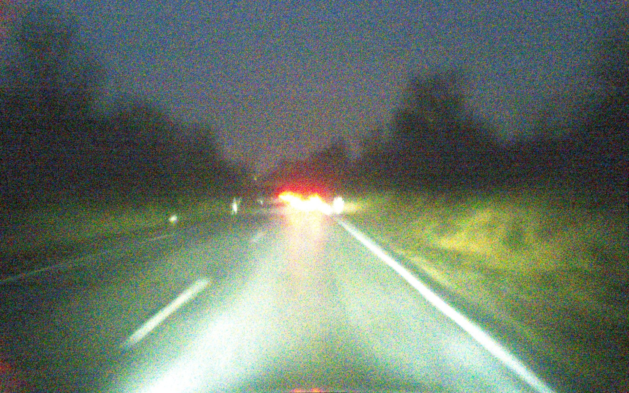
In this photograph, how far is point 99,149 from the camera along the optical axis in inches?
1114

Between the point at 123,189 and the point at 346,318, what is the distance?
95.9 feet

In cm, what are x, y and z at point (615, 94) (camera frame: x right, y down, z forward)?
(765, -245, 1367)

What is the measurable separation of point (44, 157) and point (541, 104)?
69.7 feet

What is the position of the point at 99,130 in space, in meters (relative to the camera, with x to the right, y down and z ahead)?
(-12.40, -3.38, 29.78)

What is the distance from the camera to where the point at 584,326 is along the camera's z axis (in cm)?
669

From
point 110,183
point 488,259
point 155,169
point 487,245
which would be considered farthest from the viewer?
point 155,169

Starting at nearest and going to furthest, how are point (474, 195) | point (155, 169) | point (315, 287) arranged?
point (315, 287)
point (474, 195)
point (155, 169)

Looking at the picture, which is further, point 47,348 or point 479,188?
point 479,188

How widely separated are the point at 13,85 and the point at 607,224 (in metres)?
22.0

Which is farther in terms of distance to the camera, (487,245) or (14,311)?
(487,245)

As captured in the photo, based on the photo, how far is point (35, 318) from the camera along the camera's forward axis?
6619mm

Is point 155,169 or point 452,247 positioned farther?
point 155,169

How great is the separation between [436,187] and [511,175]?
11.6 m

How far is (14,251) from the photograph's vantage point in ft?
50.6

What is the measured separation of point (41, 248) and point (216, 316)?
42.1ft

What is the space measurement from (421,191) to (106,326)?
3080 centimetres

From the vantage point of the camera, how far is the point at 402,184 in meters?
40.8

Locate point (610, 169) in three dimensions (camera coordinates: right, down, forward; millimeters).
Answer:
(7706, -602, 14037)

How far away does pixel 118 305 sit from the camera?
7.31 meters

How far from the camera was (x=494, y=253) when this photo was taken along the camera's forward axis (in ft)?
48.0

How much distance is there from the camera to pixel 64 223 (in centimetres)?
2174

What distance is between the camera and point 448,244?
55.2 feet
